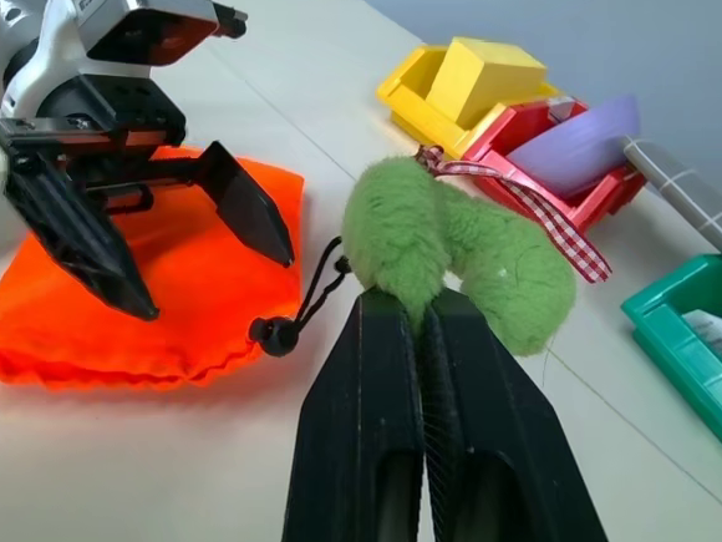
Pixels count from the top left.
**Question:** How long would a straight line from the spot at pixel <172, 131> to the spot at pixel <562, 110> be in millimeters? Leave out the unit.
**Answer:** 415

**Question:** Let me know the depth of the spot at pixel <71, 186>. Give it in millimeters. Leave out the unit.
**Answer:** 175

**Question:** Estimate the camera's range to the spot at pixel <172, 131>. Give it in millimeters. Leave out the unit.
**Answer:** 217

**Question:** How far is the spot at pixel <711, 202> from me, looking through this camera in millimeters? Leave out the unit.
**Answer:** 353

